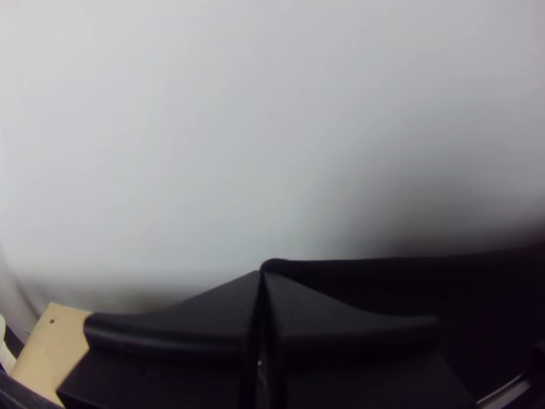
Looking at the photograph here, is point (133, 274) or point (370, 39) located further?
point (133, 274)

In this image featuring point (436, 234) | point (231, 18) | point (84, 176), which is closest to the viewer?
point (231, 18)

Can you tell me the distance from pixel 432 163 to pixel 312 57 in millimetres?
186

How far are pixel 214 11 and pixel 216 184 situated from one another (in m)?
0.184

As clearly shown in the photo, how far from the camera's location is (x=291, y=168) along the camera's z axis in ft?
0.894

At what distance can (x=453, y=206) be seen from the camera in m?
0.296

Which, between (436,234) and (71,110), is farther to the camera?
(436,234)

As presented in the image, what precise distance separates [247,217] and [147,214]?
12.5cm

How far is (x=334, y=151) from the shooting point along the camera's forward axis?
26.5 centimetres

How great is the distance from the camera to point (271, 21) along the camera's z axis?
204 millimetres

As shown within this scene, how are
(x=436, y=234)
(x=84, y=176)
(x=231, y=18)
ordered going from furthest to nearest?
(x=436, y=234), (x=84, y=176), (x=231, y=18)

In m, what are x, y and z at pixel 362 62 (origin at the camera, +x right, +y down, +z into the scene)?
(0.091, -0.141, 0.222)

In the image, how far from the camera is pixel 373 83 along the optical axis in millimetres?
232

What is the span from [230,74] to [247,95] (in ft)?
0.089

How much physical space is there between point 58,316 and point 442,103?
1.655ft

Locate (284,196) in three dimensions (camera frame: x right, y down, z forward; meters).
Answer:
(0.013, -0.009, 0.287)

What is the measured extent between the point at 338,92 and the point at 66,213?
0.389 metres

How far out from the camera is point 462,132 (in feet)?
0.823

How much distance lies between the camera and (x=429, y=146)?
26.1cm

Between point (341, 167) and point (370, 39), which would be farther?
point (341, 167)

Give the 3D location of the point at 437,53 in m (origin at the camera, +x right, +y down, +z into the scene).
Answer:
(0.185, -0.167, 0.210)

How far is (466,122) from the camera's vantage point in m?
0.245

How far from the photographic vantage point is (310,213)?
0.297 meters
